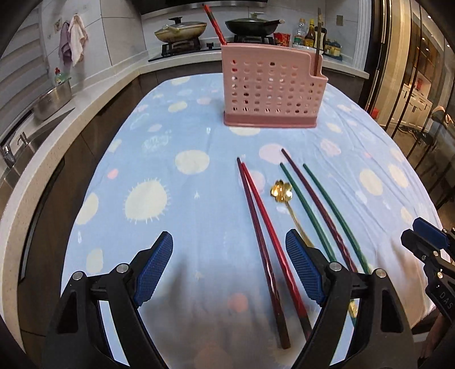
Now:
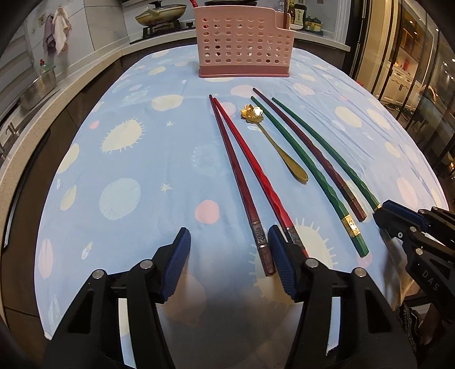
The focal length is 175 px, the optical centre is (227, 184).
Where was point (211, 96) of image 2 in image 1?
[239, 159]
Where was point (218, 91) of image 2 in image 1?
[246, 151]
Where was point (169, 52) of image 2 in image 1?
[190, 80]
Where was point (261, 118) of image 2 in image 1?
[290, 197]
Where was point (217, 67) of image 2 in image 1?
[244, 117]
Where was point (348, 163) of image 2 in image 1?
[364, 245]
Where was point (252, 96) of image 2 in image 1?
[281, 163]
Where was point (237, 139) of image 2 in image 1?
[265, 222]
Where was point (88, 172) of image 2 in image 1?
[113, 238]
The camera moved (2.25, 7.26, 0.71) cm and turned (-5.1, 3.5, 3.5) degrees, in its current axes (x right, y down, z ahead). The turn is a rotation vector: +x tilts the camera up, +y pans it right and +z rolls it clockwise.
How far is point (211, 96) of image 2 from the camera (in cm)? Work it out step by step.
In image 1: (239, 159)
Lens distortion: too large to triangulate
Depth by eye ≈ 23.2 cm
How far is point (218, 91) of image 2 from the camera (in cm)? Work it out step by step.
In image 1: (246, 151)
Lens distortion: too large to triangulate
Depth by eye ≈ 24.6 cm
